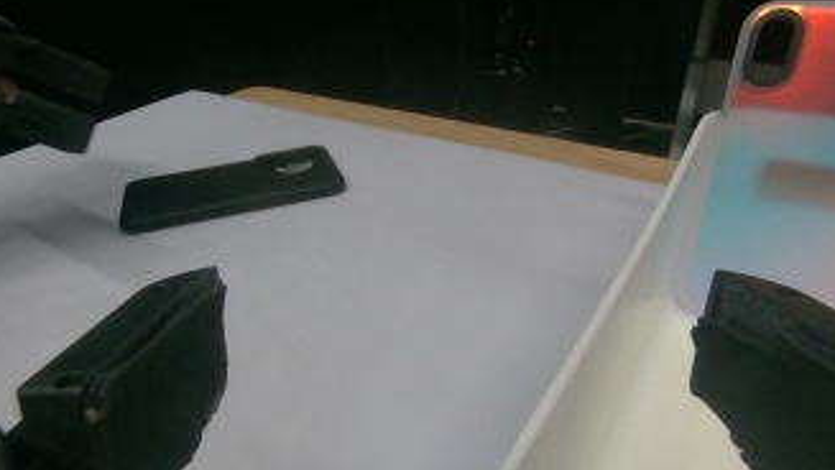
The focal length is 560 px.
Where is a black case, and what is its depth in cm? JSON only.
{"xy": [233, 190], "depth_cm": 41.8}
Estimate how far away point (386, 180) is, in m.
0.44
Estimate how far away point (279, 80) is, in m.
1.64
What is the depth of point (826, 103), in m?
0.24
